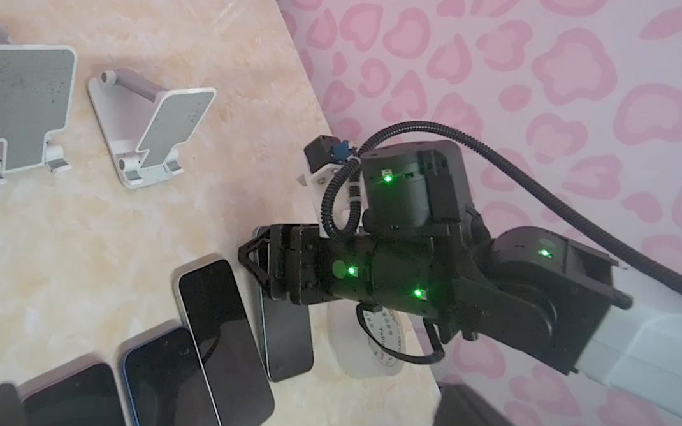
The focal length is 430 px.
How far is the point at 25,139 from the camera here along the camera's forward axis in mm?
264

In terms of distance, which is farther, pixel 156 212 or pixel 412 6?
pixel 412 6

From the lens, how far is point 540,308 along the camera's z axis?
30.5 centimetres

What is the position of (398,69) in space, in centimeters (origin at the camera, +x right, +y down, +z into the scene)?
(8.5, -21.6, 70.9)

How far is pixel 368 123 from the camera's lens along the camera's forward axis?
2.473 ft

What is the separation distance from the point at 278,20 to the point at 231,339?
50.6cm

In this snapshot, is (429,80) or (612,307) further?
(429,80)

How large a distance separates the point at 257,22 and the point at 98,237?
0.44 m

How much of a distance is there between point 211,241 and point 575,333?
11.78 inches

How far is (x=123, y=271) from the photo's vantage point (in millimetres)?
343

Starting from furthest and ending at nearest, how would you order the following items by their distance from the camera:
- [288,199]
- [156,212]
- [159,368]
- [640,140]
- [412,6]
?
1. [412,6]
2. [640,140]
3. [288,199]
4. [156,212]
5. [159,368]

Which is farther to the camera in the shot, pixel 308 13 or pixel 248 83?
pixel 308 13

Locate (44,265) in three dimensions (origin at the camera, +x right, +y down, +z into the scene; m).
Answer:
(-0.225, 0.040, 0.289)

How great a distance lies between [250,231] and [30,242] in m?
0.24

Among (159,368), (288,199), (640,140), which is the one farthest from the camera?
(640,140)

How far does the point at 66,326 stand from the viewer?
0.963 feet

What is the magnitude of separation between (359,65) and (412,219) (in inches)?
18.36

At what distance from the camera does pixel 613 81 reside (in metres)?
0.60

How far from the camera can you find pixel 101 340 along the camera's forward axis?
314 millimetres

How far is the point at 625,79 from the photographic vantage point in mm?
593

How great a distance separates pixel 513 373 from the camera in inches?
29.13

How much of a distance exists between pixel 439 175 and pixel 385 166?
0.04 meters

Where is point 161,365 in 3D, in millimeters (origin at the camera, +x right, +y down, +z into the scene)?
(-149, 118, 343)
